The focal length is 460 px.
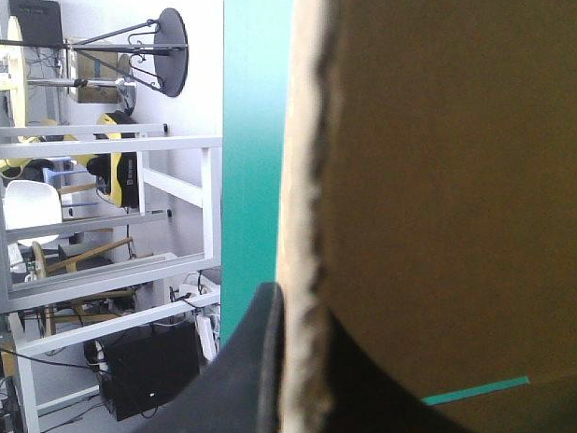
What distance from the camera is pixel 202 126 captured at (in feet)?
7.097

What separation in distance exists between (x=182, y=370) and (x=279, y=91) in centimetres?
193.6

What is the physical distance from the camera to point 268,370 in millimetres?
78

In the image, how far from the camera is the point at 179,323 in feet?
6.974

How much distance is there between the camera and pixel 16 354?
173.8 cm

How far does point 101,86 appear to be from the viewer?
119.97 inches

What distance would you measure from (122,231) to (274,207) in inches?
119.34

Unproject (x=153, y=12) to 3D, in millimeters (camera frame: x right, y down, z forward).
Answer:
(-717, -1087, 2415)

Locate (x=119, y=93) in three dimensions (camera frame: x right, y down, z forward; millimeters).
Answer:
(-1109, -811, 3008)

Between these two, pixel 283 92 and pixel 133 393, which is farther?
pixel 133 393

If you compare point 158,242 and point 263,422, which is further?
point 158,242

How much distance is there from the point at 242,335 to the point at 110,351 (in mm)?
2070

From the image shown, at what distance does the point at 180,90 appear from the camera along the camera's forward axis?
2294mm

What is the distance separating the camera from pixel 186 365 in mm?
2127

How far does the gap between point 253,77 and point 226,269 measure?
0.234 m

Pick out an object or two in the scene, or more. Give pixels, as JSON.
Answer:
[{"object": "box", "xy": [436, 180]}]

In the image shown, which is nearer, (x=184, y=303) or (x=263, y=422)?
(x=263, y=422)

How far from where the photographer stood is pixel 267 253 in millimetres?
479
